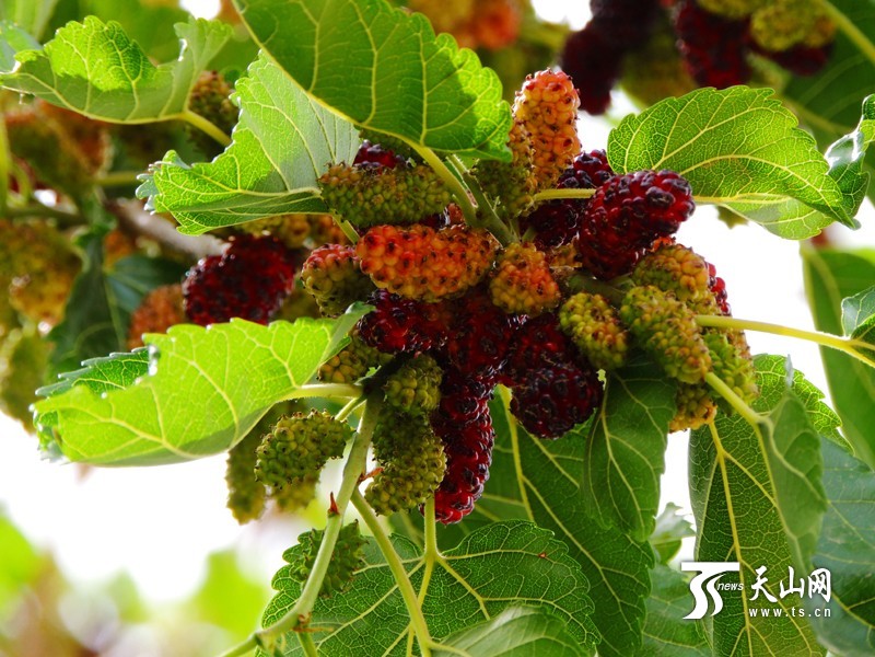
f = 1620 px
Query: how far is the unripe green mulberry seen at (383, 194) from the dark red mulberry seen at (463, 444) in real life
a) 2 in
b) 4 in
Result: a
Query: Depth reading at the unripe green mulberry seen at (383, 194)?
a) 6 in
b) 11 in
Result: b
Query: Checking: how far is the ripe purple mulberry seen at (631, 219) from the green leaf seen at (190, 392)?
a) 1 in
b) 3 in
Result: b
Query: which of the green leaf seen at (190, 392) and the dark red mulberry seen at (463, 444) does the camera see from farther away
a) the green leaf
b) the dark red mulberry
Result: b
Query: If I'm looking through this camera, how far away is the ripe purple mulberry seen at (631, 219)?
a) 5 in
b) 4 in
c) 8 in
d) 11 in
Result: d
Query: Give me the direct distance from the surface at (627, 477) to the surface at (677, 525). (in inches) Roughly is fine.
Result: 5 in.
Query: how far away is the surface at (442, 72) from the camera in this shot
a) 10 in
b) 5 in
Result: a
